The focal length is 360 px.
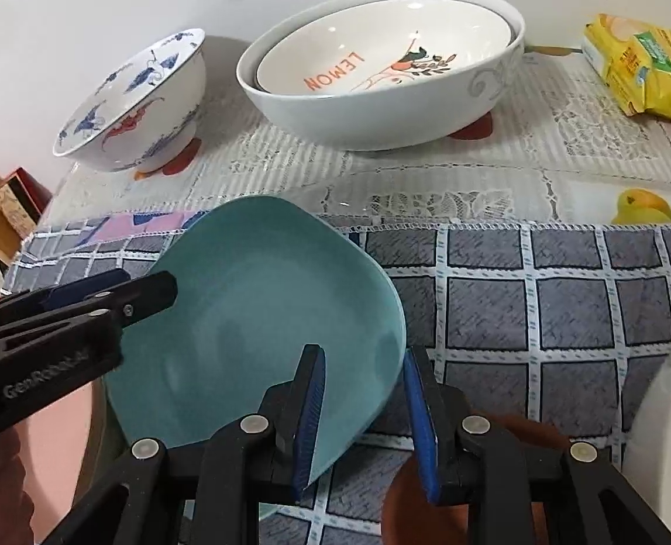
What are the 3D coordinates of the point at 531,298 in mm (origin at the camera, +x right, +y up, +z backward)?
(87, -12, -144)

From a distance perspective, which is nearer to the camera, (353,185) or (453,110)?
(453,110)

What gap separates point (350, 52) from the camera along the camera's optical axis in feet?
0.88

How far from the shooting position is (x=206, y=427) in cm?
15.5

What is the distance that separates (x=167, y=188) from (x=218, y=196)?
67mm

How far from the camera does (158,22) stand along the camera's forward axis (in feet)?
0.95

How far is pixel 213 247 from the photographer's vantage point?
0.19m

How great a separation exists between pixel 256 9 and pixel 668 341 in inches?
16.10

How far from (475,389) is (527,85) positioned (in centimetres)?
23.3

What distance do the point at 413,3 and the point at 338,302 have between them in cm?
25.7

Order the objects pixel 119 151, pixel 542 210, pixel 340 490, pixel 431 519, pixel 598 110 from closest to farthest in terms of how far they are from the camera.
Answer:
1. pixel 431 519
2. pixel 340 490
3. pixel 542 210
4. pixel 598 110
5. pixel 119 151

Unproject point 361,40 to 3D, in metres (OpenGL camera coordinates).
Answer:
(0.019, 0.198, -0.262)

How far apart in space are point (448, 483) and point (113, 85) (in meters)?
0.44

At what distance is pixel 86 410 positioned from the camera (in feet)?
0.48

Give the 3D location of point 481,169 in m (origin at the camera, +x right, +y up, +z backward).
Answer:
(0.081, 0.058, -0.185)

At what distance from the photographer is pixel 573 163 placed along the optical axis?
0.18 metres

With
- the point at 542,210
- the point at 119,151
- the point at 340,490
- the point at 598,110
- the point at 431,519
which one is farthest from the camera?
the point at 119,151

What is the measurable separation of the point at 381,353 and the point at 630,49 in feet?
0.88

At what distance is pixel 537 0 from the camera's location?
0.22 m

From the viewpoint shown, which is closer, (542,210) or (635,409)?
(635,409)

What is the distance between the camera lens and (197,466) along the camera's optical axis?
0.07 meters

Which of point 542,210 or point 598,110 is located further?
point 598,110

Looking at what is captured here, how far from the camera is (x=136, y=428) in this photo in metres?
0.14
